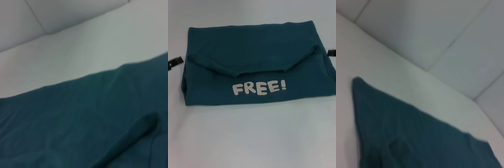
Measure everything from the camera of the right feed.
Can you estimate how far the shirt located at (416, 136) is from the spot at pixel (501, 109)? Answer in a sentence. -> The vector from the spot at pixel (501, 109) to the shirt located at (416, 136) has a length of 0.772 meters.
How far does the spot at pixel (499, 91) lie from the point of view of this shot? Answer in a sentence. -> The spot at pixel (499, 91) sits 1.160 meters from the camera.
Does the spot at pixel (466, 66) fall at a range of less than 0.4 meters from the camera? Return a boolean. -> false
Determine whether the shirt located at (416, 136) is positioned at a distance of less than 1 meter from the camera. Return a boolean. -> true
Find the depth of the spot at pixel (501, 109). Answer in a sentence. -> In camera coordinates, the spot at pixel (501, 109) has a depth of 1.112 meters.
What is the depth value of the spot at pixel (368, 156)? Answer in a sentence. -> From the lens, the spot at pixel (368, 156) is about 0.318 meters away.
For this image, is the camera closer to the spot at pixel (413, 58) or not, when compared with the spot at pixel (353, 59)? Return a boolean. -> false
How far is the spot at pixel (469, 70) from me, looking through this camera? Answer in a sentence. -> From where the picture was taken, the spot at pixel (469, 70) is about 1.104 meters away.
